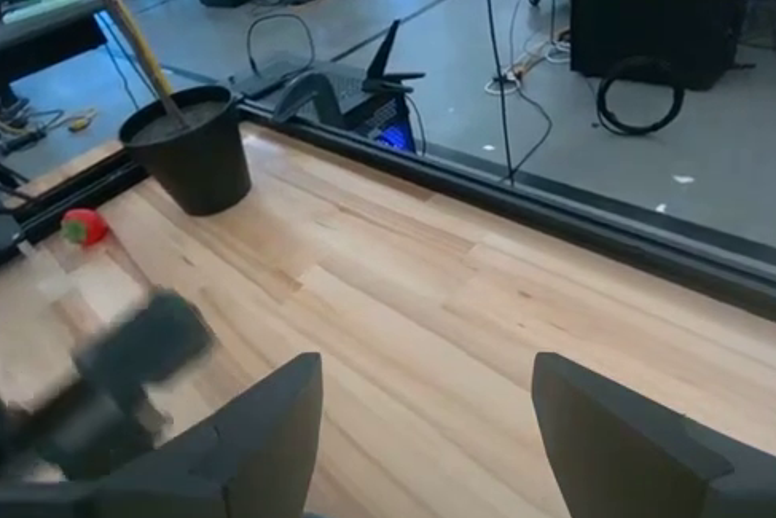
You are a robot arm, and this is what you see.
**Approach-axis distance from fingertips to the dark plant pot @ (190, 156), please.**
401 mm

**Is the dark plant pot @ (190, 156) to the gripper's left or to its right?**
Left

